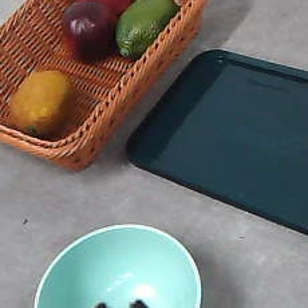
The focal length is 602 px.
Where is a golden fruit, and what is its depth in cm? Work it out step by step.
Position in the image: (42, 102)
Edge pixels: (16, 91), (67, 112)
Apparent span = sqrt((67 - 16)^2 + (112 - 91)^2) = 55 px
True span ≈ 5.5 cm
Distance from the camera = focal length * true span / apparent span = 602 * 5.5 / 55 = 60.2 cm
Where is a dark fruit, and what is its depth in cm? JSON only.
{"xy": [87, 27], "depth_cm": 61.1}
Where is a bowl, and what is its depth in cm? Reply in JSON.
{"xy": [117, 287], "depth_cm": 46.9}
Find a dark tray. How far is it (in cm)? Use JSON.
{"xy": [307, 154], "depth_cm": 51.4}
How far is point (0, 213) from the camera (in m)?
0.562
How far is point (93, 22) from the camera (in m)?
0.610
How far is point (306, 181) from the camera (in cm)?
49.8
